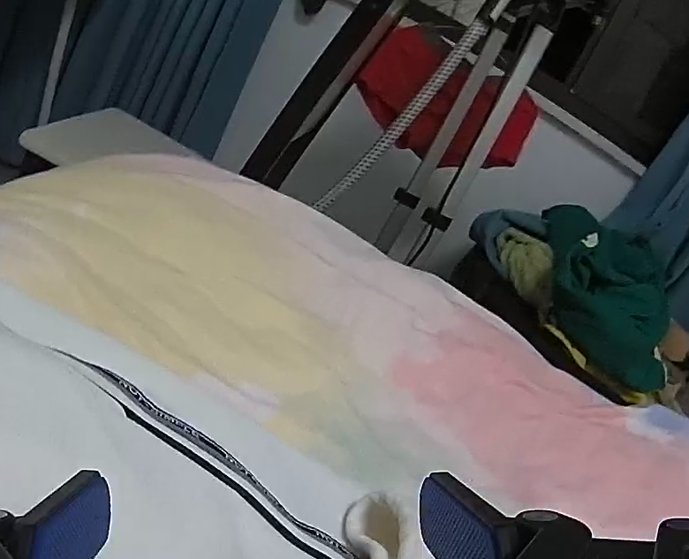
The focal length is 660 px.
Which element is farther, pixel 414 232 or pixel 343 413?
pixel 414 232

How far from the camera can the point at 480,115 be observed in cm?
134.5

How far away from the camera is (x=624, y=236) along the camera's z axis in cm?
152.5

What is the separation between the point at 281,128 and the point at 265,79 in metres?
0.853

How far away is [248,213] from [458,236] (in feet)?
4.344

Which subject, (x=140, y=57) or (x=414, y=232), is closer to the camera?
(x=414, y=232)

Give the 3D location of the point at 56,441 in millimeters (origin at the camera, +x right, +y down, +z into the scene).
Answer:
(-108, 61, 228)

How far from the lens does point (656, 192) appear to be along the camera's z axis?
1.653 meters

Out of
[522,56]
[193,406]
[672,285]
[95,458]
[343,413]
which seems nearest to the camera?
[95,458]

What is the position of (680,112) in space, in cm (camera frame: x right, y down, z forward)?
(101.7, -50.8, 175.8)

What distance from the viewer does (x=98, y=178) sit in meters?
0.511

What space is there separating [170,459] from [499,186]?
1.623 meters

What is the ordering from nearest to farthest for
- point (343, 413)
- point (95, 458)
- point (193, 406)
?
point (95, 458)
point (193, 406)
point (343, 413)

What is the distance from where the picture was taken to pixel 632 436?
2.025ft

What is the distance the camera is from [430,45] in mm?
1321

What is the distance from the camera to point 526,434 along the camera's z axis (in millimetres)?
531

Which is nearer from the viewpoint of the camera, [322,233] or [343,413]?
[343,413]

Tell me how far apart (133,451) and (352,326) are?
26.5 centimetres

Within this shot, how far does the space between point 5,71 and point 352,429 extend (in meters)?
1.862

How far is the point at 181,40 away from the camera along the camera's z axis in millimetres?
1701

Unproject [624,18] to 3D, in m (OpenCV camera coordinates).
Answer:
(0.830, -0.763, 1.697)

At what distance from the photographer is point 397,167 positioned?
1.626 meters

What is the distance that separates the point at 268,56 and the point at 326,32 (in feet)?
0.595
